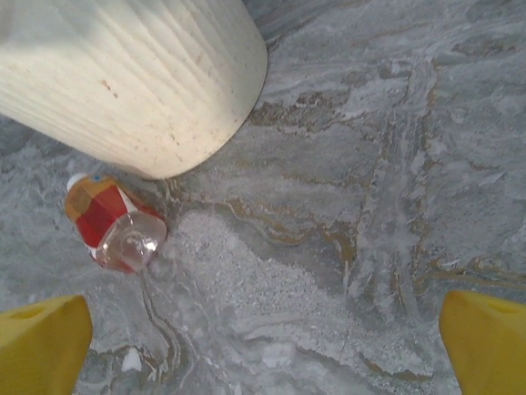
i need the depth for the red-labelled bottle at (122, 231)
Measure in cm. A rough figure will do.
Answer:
29 cm.
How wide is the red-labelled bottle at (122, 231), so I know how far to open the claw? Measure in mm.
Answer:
58 mm.
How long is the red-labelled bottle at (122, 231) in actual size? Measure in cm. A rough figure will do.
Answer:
10 cm.
